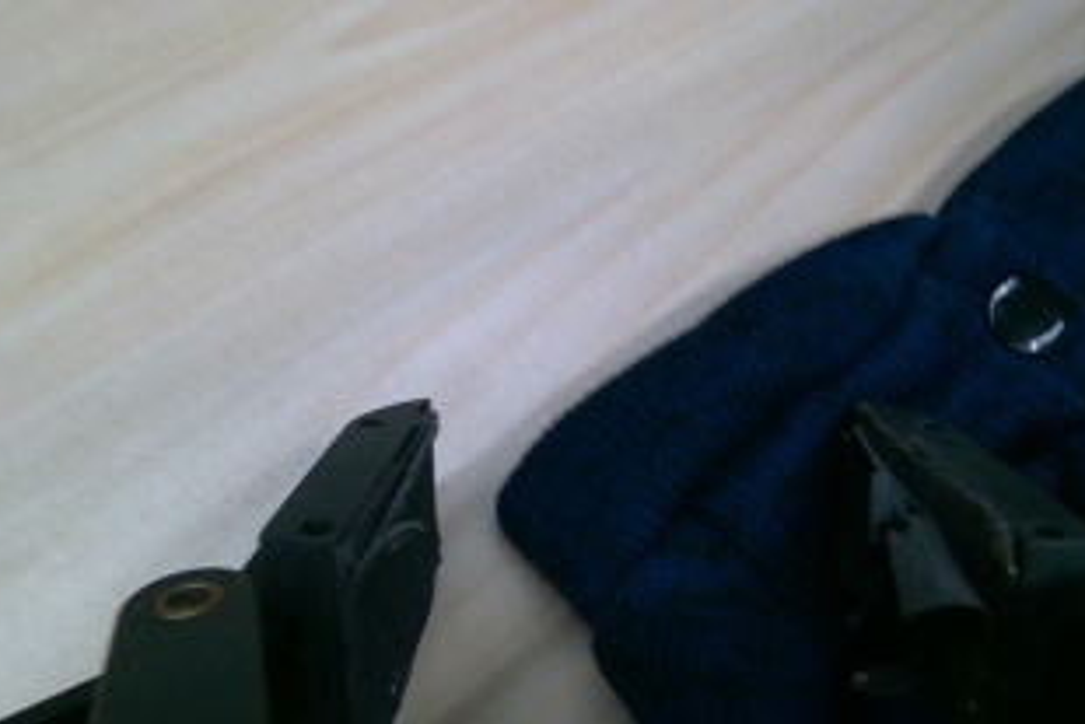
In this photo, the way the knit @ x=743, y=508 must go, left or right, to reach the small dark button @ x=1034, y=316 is right.
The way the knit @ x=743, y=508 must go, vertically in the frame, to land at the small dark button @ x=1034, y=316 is up.
